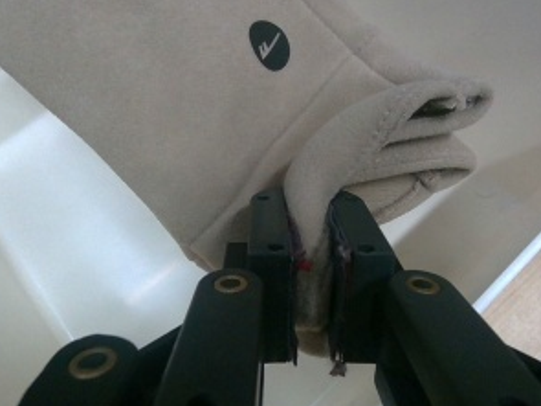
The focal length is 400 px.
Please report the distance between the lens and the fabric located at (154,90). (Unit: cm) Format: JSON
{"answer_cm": 12.6}

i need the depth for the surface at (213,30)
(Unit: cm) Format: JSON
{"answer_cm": 13.3}

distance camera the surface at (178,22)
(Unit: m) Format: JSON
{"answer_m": 0.129}

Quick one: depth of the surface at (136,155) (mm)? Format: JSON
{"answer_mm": 123}

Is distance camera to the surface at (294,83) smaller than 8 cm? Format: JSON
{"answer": false}

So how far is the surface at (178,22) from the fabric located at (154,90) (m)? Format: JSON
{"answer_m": 0.024}

